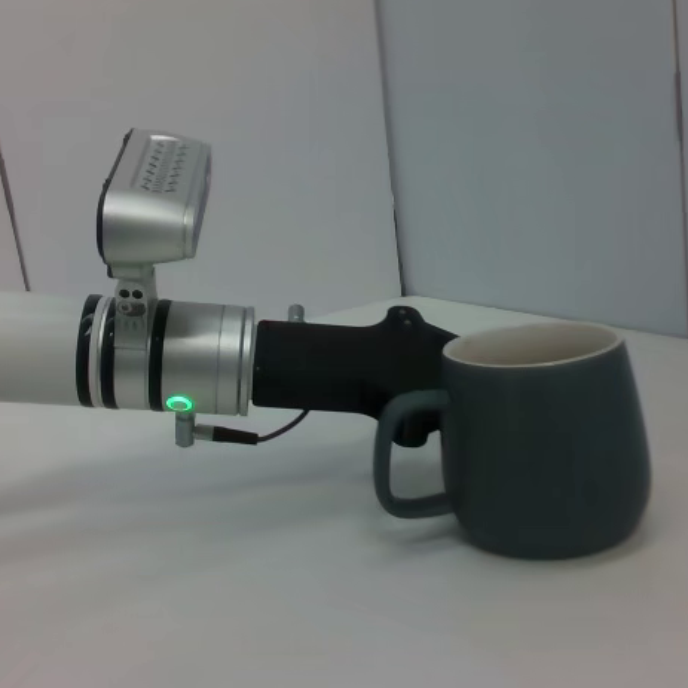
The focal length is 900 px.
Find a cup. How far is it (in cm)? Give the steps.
Pixel: (544, 446)
Edges: (375, 455), (645, 433)
Size in pixels = √((645 − 375)² + (455 − 433)²) = 271 px
Physical size ≈ 12.3 cm
Depth = focal length × physical size / size in pixels = 900 × 12.3 / 271 = 40.8 cm
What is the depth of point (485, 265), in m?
0.908
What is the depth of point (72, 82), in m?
0.822
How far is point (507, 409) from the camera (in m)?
0.390
